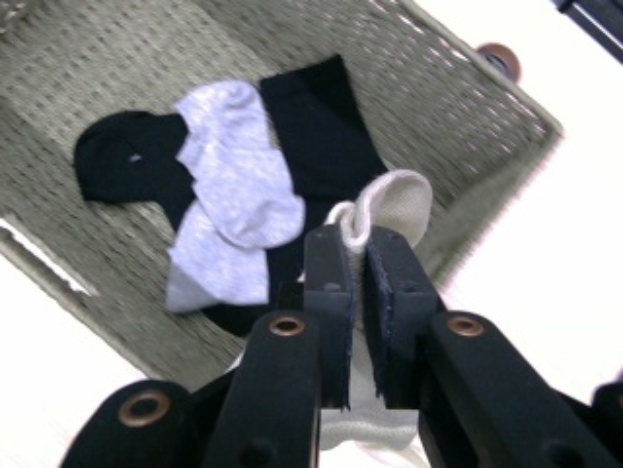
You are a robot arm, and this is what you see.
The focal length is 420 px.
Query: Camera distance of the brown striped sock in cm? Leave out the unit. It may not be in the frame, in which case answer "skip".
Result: skip
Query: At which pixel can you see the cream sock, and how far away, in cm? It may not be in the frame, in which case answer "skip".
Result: [396, 203], 15.5 centimetres
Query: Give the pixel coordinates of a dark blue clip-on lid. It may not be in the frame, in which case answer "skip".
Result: skip
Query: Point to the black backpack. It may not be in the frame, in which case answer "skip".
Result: skip
